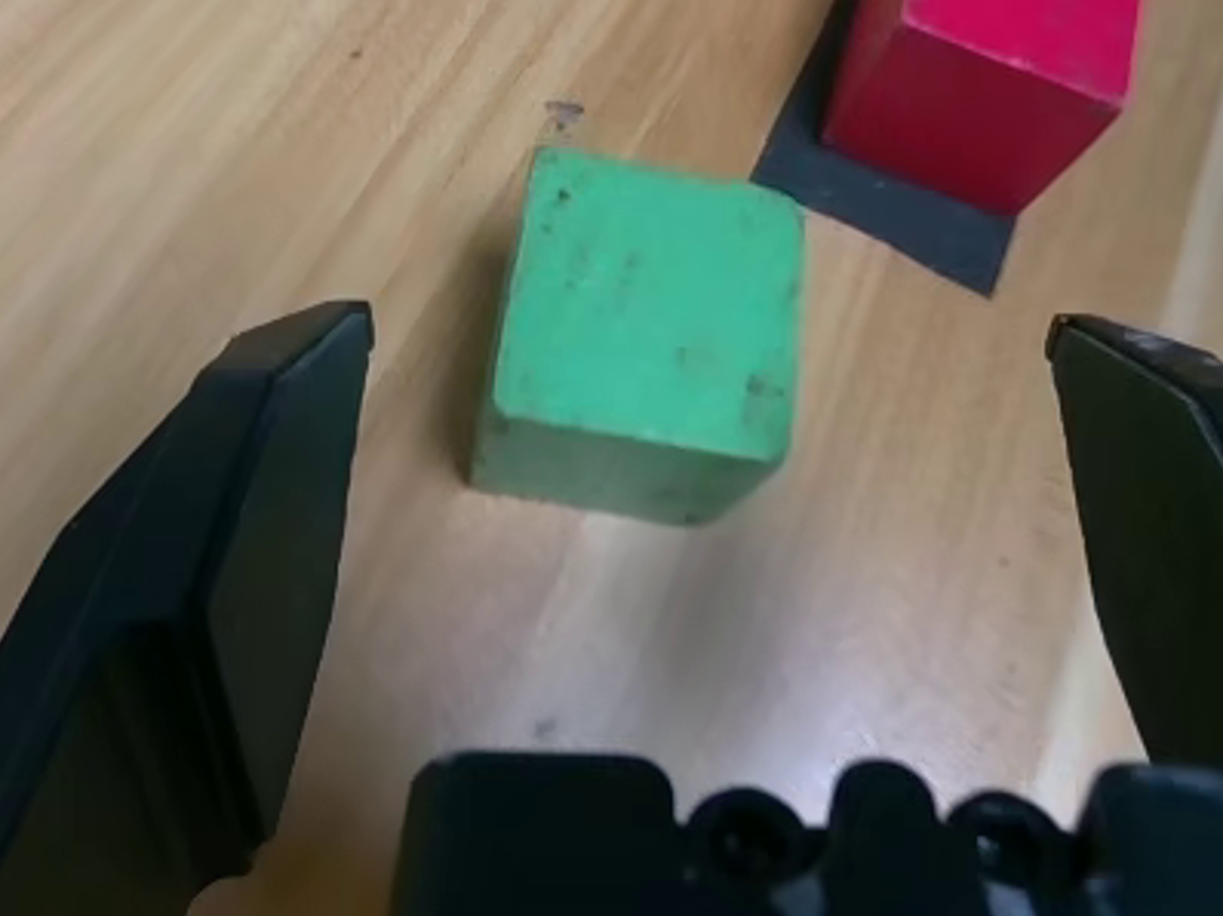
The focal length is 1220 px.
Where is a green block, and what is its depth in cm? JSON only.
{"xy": [643, 379], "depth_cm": 15.6}
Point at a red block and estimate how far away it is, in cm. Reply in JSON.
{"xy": [984, 72], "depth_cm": 19.3}
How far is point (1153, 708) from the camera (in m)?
0.099
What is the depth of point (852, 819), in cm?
6.2
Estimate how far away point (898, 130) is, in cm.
21.1
